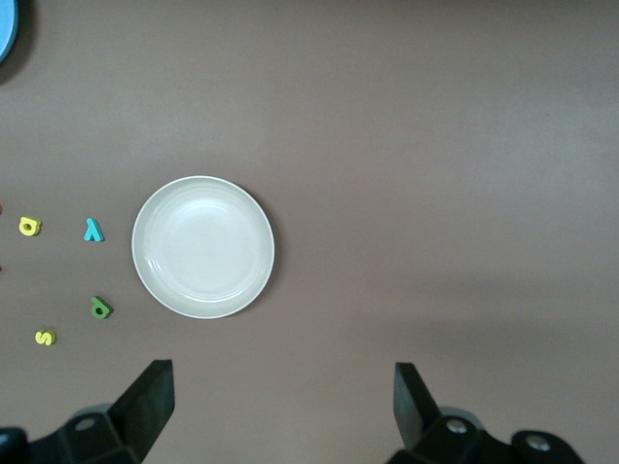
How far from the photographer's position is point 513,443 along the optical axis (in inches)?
3.83

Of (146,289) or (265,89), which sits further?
(146,289)

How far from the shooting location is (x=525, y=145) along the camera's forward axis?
0.50 metres

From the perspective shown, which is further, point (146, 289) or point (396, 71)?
point (146, 289)

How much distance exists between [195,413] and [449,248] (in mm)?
451

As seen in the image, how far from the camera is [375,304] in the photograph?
1.757 feet

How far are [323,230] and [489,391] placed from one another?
33.7 centimetres

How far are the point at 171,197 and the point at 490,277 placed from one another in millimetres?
457

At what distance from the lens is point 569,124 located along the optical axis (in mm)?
495

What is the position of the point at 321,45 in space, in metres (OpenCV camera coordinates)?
(0.016, -0.249, 0.500)

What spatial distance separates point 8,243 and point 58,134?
7.11 inches

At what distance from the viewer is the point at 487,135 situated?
50.2cm

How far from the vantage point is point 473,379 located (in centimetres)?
53.9

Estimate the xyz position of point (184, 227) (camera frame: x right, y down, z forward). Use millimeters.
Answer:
(-177, -7, 533)

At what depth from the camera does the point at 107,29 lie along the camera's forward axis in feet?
1.68

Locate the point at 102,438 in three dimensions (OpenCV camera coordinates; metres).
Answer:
(-0.056, 0.056, 0.101)

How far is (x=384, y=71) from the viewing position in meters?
0.50

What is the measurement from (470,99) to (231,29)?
1.095ft

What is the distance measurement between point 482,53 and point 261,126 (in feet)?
1.01

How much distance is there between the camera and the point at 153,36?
20.08 inches

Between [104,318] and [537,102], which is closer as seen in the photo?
[537,102]
